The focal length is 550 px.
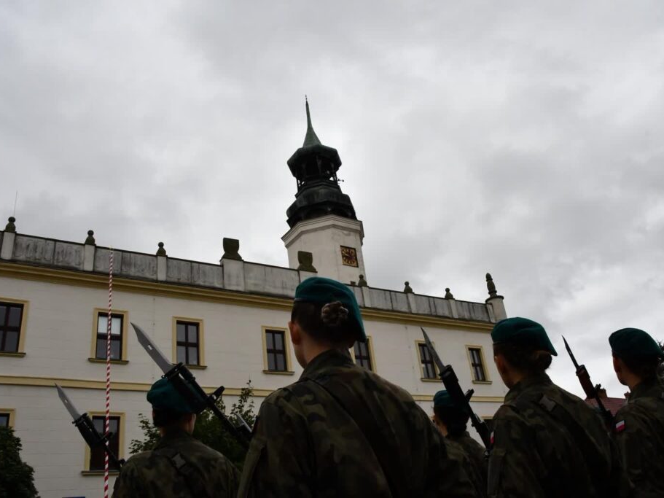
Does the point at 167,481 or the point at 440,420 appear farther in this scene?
the point at 440,420

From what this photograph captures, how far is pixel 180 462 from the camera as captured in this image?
391 centimetres

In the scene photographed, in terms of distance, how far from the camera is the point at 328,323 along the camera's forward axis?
2.25 m

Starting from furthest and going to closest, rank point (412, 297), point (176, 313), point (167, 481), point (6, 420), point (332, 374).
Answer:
point (412, 297) → point (176, 313) → point (6, 420) → point (167, 481) → point (332, 374)

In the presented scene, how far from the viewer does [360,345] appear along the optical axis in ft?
78.2

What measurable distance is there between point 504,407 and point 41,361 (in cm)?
1708

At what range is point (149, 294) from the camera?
1965 cm

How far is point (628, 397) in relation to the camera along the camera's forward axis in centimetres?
406

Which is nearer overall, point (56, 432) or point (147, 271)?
point (56, 432)

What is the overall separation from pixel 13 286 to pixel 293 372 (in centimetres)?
1015

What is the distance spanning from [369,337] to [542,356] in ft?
68.9

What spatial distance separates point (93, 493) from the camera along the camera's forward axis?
51.6 ft

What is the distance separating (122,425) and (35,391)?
279 centimetres

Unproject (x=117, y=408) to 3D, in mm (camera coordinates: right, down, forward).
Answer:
(-6837, 5096, 17446)

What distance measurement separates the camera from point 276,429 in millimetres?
1881

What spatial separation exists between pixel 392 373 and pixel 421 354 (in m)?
2.22

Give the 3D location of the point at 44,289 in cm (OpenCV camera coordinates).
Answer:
(-938, 131, 1784)

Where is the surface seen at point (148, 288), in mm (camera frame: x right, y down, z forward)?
(-6584, 1414, 19603)

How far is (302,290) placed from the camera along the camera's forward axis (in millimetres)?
2377

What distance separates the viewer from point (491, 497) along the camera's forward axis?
274 cm

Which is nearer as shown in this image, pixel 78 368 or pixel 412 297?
pixel 78 368

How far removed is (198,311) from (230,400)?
3.47 meters

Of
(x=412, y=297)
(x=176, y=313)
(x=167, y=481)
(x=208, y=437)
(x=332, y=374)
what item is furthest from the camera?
(x=412, y=297)
